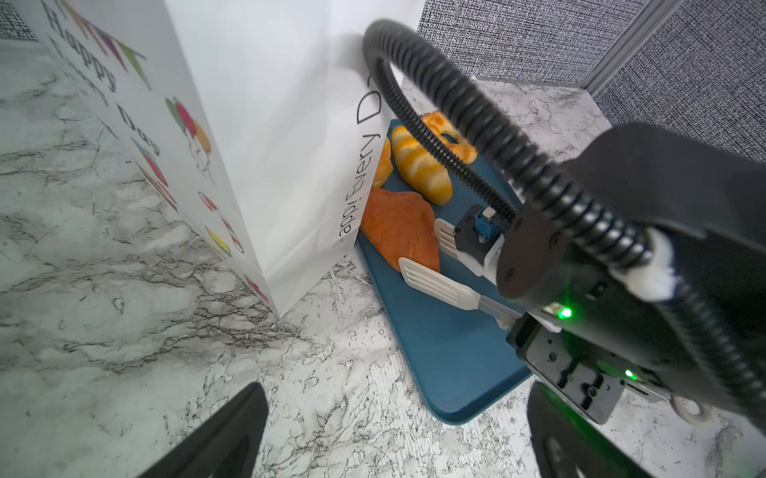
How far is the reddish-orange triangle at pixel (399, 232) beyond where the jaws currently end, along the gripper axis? About 212 mm.
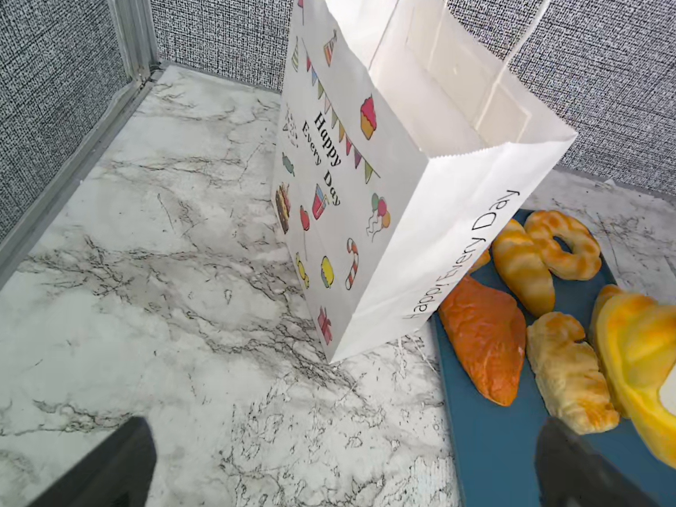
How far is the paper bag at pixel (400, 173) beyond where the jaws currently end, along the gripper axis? About 143 mm.
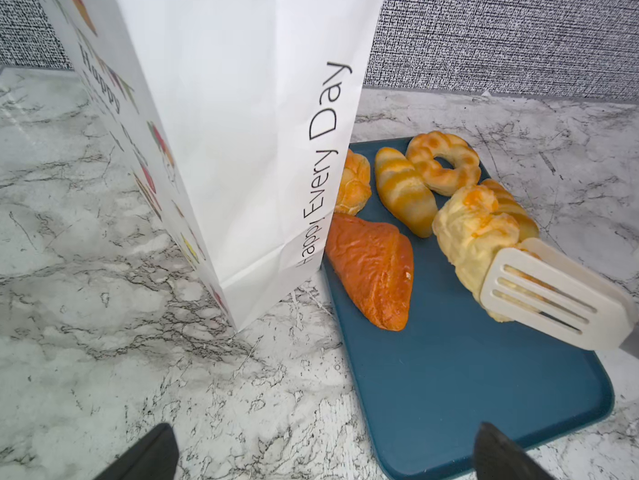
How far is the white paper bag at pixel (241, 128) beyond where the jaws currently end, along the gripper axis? About 83 mm.
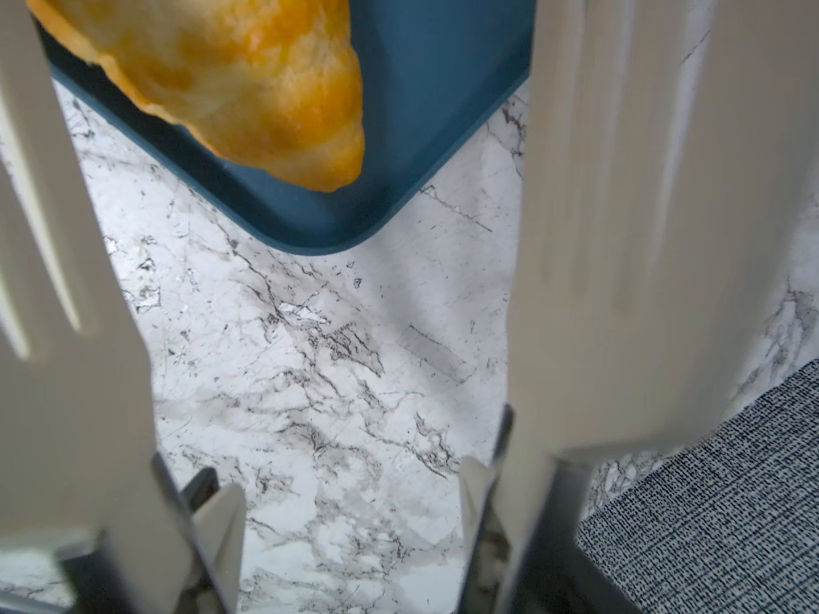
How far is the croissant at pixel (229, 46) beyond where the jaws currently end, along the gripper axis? About 30 mm.
